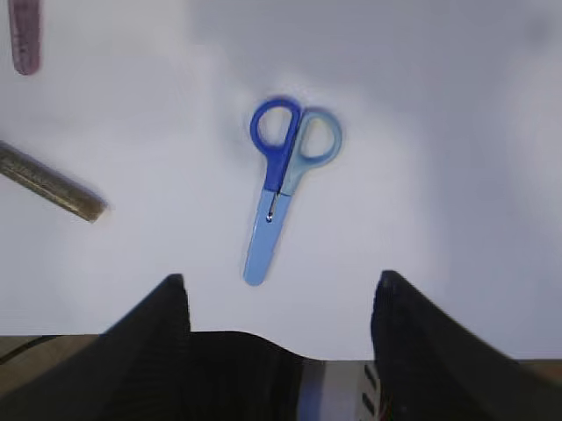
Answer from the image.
1. camera to the blue scissors distance pls
Report lengths in meters. Leave out the unit.
0.255
2. Would you say the tape lies more than 0.6 m from where the camera is?
not in view
3. Estimate the camera's range to the spot at (275,52). Report lengths in meters. Leave out the unit.
0.240
